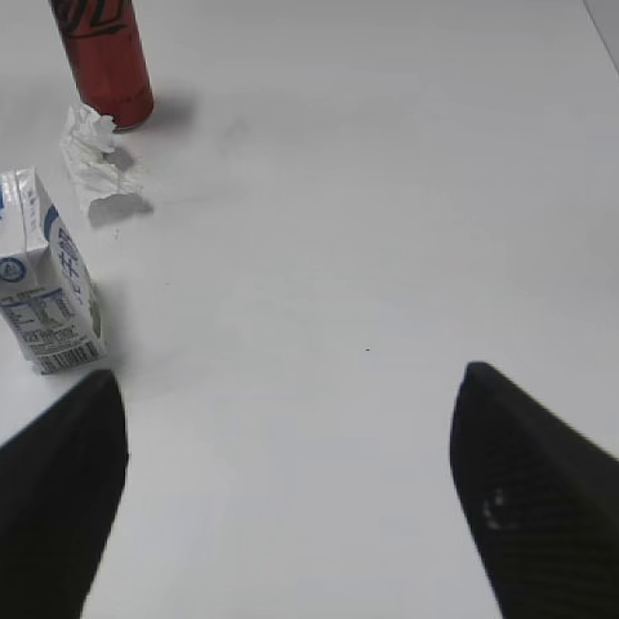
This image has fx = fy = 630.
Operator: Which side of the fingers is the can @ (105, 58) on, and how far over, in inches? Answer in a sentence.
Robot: The lateral move that lines the hand up with the can @ (105, 58) is 5.1 inches to the left.
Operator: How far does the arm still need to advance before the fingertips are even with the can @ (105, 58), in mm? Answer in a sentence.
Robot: The gripper's remaining advance to be level with the can @ (105, 58) is 391 millimeters.
